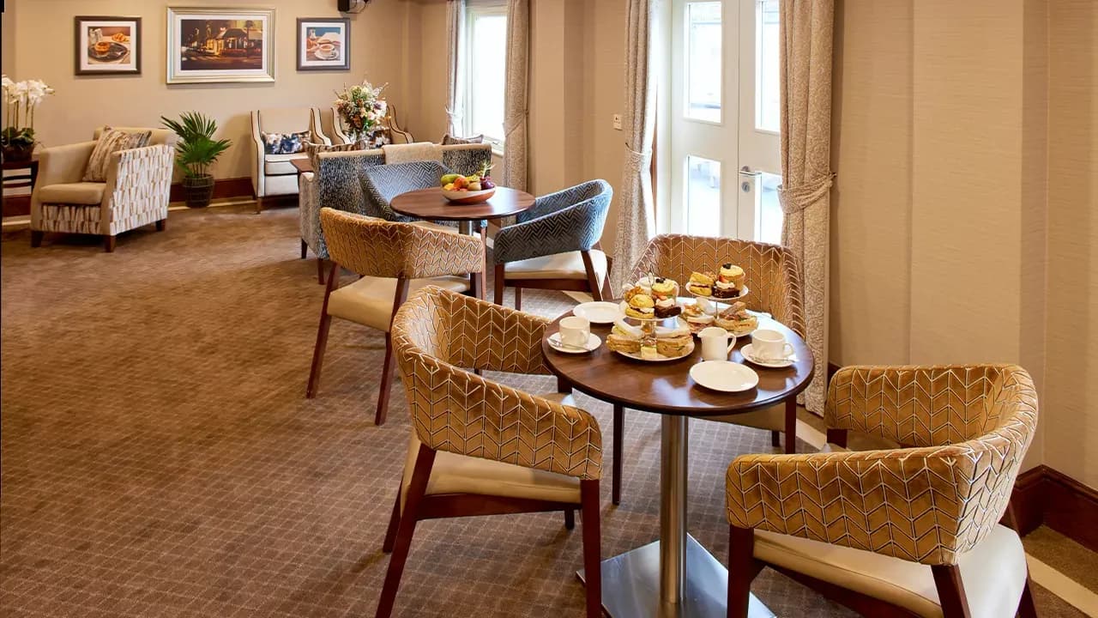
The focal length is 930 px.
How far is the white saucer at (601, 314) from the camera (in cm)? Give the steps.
Edges: (572, 313), (623, 313)
Real size: about 16.5 cm
Apparent size = 623 - 572 = 51 px
Distance from the camera = focal length * real size / apparent size = 930 * 16.5 / 51 = 300.9 cm
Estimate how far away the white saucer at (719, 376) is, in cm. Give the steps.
Edges: (690, 376), (758, 376)
Real size: about 18.3 cm
Apparent size = 758 - 690 = 68 px
Distance from the camera = focal length * real size / apparent size = 930 * 18.3 / 68 = 250.3 cm
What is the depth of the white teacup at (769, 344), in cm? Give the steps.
Edges: (751, 347), (790, 347)
Real size: about 11.2 cm
Apparent size = 790 - 751 = 39 px
Distance from the camera = focal length * real size / apparent size = 930 * 11.2 / 39 = 267.1 cm
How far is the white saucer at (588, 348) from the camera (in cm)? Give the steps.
Edges: (545, 340), (602, 342)
Real size: about 16.8 cm
Apparent size = sqrt((602 - 545)^2 + (342 - 340)^2) = 57 px
Distance from the camera = focal length * real size / apparent size = 930 * 16.8 / 57 = 274.1 cm
